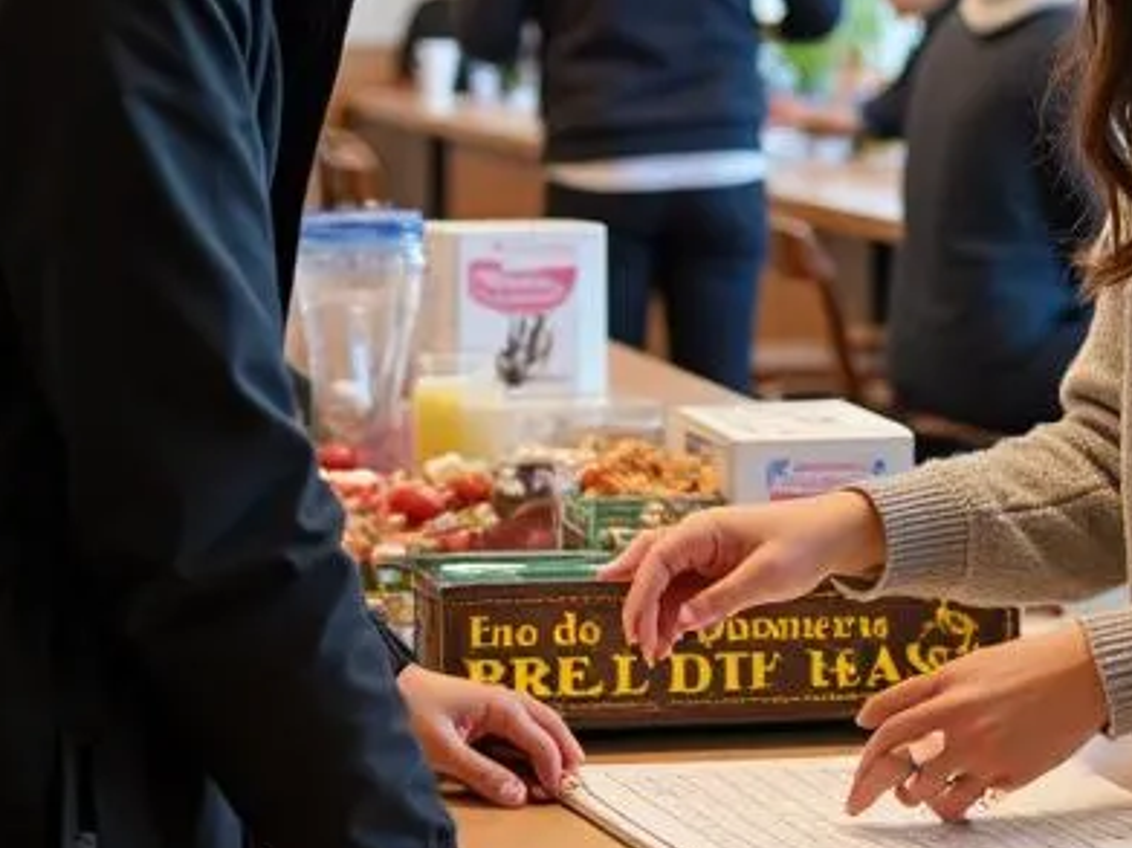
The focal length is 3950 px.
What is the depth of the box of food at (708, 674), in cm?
256.1
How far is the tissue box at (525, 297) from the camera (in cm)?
417.2
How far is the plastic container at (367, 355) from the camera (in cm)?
380.7
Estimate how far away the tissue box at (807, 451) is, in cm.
306.6
